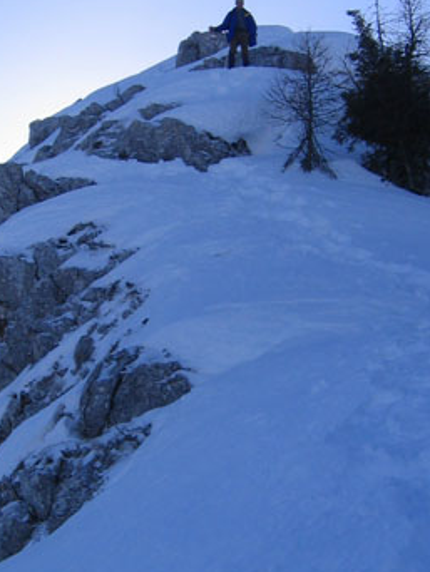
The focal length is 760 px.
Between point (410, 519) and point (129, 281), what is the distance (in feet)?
26.4

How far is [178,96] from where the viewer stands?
77.0 ft

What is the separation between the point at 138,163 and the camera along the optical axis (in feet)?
65.3

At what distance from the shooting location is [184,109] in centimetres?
2207

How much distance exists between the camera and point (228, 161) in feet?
64.0

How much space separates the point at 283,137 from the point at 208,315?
12291 millimetres

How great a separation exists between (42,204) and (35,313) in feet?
12.9

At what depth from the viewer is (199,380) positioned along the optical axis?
29.4 feet

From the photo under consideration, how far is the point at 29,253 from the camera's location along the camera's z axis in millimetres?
15145

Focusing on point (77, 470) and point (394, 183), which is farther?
point (394, 183)

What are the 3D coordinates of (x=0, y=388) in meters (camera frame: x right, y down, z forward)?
(-3.96, 1.90, 13.78)

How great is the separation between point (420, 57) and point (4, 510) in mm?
16346

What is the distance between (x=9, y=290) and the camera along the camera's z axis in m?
14.8

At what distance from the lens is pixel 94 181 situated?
1857 centimetres

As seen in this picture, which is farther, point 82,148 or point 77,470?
point 82,148

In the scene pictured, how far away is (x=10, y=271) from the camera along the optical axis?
49.0 ft

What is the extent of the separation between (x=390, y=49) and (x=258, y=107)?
13.5ft

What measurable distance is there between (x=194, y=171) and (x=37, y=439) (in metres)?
10.6

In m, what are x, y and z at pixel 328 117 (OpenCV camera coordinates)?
(3.14, -4.69, 22.03)

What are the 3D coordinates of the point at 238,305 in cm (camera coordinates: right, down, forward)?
(30, 27, 1046)
